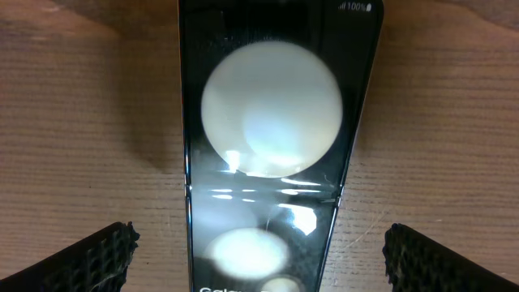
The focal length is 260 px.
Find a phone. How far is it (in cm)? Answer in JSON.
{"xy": [278, 53], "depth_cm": 9.5}
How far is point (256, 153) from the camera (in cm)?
11.0
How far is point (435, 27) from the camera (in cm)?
9.8
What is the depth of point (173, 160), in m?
0.120
